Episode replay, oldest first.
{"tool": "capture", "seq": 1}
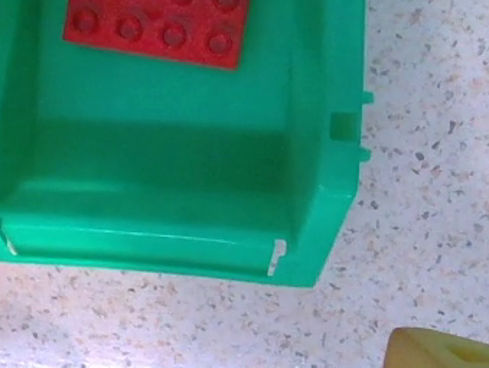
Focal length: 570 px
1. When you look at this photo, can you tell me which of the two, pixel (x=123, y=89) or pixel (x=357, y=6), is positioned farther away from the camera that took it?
pixel (x=123, y=89)
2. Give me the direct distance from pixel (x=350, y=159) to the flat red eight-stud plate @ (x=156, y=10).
92 mm
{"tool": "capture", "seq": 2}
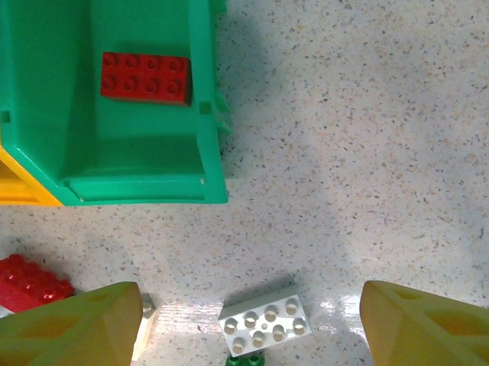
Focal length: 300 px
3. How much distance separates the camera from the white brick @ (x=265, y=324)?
220 mm
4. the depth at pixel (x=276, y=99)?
228 mm
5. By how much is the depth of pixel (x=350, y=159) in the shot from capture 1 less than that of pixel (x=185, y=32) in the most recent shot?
83 mm
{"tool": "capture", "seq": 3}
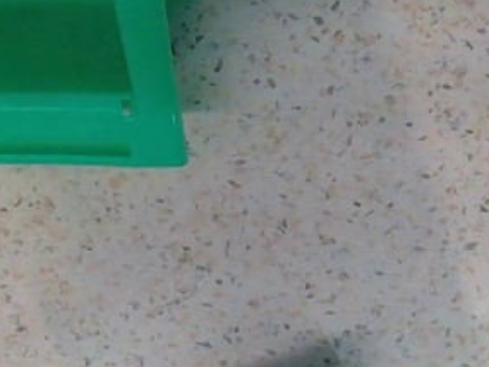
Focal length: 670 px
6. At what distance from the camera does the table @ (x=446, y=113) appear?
216 mm
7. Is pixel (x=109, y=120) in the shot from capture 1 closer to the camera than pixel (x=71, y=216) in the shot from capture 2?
yes
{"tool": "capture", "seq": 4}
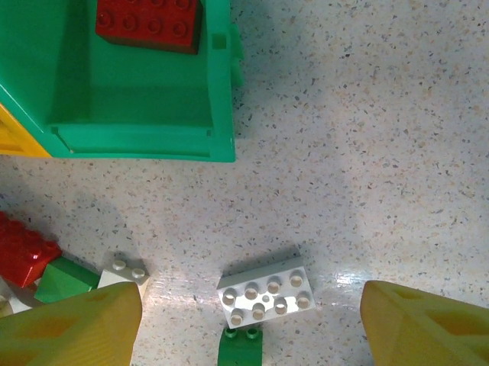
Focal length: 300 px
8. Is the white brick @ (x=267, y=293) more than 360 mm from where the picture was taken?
no
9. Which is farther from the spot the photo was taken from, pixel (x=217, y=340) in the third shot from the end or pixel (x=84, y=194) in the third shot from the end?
pixel (x=217, y=340) in the third shot from the end
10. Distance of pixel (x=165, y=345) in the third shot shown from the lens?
230 mm
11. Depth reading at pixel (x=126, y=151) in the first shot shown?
219 mm
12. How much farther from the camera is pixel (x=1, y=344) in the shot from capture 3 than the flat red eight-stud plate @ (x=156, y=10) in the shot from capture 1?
42 mm
